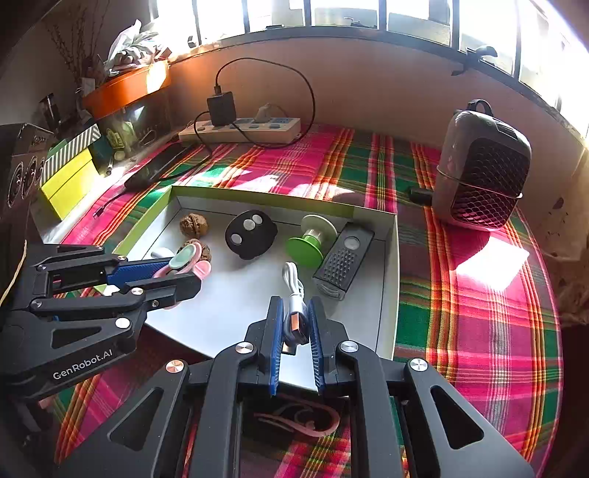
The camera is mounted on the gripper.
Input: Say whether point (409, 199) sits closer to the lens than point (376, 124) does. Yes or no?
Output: Yes
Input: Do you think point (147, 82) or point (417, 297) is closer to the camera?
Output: Point (417, 297)
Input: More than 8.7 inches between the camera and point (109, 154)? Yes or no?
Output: Yes
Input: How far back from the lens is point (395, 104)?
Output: About 13.2 inches
